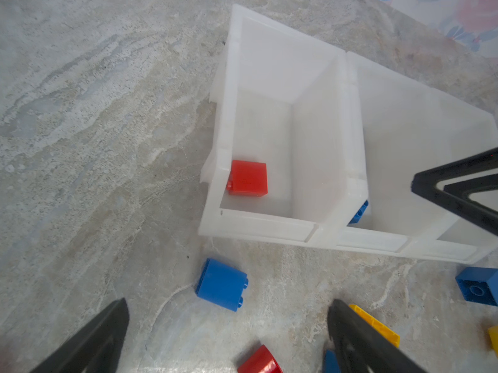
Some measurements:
The real width of the stray blue brick is roughly 40 mm.
The stray blue brick is at a depth of 184 mm.
